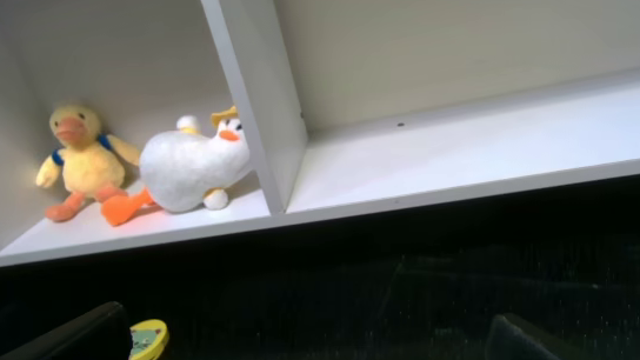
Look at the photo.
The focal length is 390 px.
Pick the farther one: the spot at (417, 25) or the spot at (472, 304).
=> spot at (417, 25)
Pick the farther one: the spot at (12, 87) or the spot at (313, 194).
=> spot at (12, 87)
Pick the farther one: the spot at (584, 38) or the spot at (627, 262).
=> spot at (584, 38)
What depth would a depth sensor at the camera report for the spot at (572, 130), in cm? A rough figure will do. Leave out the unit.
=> 34
